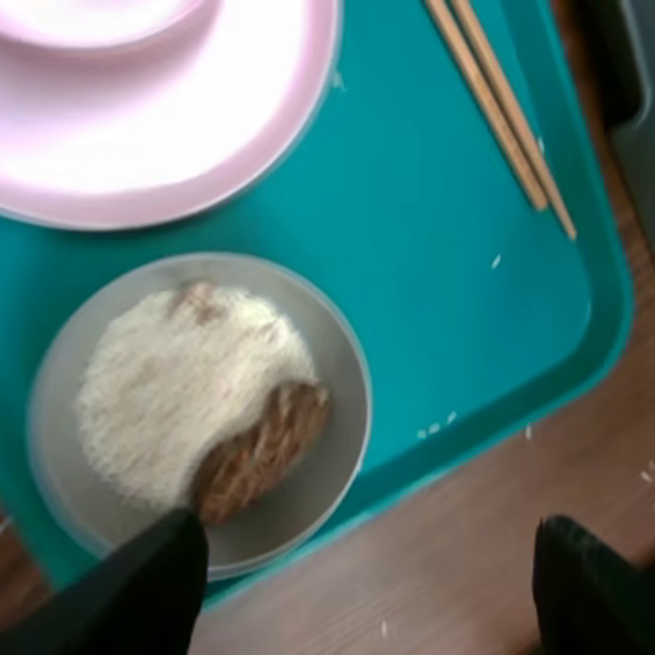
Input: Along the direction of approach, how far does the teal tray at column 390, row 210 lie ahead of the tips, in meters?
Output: It's 0.204 m.
